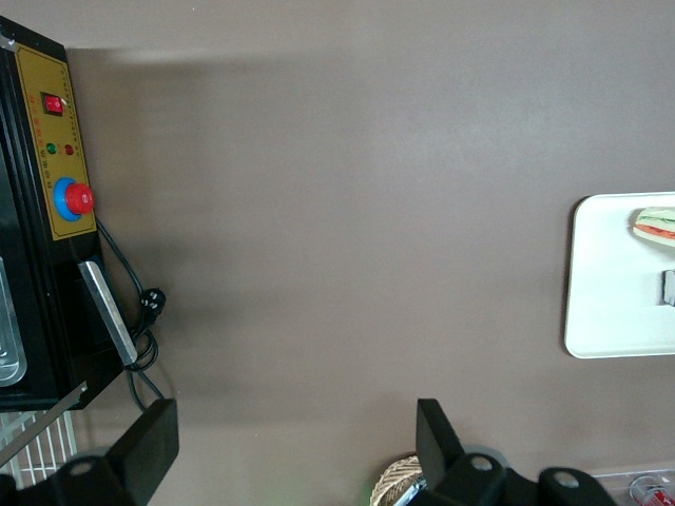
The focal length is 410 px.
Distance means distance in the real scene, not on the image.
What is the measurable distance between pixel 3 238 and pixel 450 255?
1.742ft

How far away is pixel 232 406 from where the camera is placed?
64.9 cm

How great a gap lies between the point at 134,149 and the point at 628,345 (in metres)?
0.789

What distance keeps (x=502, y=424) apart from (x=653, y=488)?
263mm

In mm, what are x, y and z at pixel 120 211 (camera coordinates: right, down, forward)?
(-312, -67, 578)

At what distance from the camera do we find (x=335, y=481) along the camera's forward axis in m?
0.680

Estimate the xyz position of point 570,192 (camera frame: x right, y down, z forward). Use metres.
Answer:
(0.329, -0.095, 0.582)

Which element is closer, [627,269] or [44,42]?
[44,42]

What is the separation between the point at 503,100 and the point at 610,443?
1.904 ft

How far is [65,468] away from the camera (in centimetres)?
9.3

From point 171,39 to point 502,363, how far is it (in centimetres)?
66.7

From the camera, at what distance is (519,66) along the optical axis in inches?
21.53

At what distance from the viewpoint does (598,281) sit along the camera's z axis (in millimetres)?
609

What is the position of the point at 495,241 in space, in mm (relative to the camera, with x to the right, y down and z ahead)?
(226, -24, 597)

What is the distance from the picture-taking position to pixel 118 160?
0.563 metres

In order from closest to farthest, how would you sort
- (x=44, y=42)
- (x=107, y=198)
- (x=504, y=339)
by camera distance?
(x=44, y=42)
(x=107, y=198)
(x=504, y=339)

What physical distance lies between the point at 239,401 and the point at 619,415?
0.616 m

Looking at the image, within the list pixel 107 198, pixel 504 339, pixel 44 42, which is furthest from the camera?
pixel 504 339

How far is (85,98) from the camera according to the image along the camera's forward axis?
1.790 ft

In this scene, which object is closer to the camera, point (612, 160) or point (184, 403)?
point (612, 160)

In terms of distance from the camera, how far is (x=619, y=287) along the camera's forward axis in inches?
24.07

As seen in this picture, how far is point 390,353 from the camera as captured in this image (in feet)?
2.083

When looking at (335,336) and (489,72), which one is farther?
(335,336)
